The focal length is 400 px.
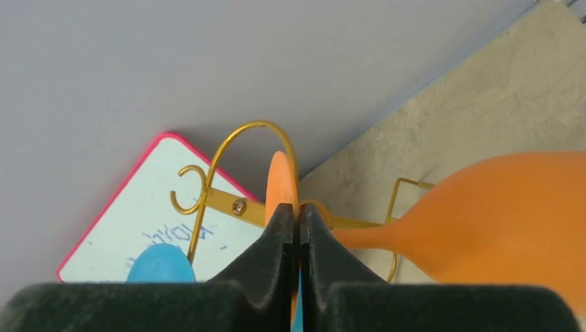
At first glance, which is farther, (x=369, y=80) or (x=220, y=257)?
(x=220, y=257)

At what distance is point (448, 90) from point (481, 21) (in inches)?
3.54

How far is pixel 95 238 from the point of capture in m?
0.610

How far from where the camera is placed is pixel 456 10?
0.452m

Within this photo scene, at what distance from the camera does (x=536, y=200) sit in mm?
165

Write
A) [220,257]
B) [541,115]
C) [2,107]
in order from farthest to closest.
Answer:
[220,257]
[541,115]
[2,107]

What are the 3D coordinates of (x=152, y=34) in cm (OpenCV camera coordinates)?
(-12.8, -11.9, 36.9)

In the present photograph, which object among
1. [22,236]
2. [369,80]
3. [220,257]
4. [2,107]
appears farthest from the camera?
[22,236]

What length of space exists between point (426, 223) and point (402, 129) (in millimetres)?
407

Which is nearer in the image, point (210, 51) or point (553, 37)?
point (210, 51)

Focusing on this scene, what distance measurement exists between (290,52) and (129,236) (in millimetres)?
360

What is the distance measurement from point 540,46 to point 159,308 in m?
0.534

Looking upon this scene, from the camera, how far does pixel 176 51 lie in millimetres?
393

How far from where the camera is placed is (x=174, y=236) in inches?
22.36

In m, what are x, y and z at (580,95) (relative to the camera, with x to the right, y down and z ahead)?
(0.303, -0.074, 0.414)

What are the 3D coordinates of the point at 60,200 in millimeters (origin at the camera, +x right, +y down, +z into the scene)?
(-322, 48, 561)

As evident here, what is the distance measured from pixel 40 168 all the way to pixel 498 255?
507mm

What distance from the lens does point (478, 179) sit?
0.576 ft

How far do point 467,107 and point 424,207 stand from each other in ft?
1.218

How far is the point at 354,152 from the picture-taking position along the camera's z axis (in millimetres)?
609

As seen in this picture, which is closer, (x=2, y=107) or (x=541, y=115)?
(x=2, y=107)

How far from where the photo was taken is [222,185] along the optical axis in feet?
1.633

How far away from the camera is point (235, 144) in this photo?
1.773 feet
